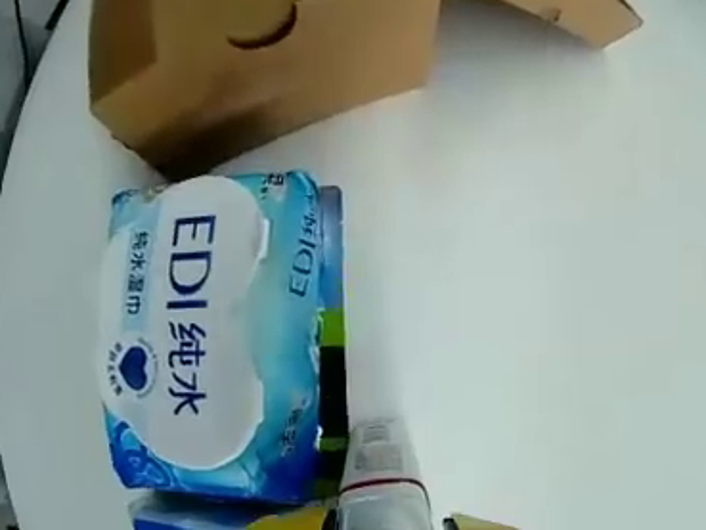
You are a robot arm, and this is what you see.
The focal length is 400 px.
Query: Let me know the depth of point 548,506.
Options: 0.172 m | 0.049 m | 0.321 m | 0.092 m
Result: 0.172 m
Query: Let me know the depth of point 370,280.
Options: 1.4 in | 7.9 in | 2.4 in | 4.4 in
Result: 7.9 in
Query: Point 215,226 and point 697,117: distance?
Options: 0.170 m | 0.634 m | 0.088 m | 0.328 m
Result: 0.328 m
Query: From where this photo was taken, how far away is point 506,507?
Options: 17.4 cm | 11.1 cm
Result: 17.4 cm
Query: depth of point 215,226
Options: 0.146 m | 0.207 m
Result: 0.146 m
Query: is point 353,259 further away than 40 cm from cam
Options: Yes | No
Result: No
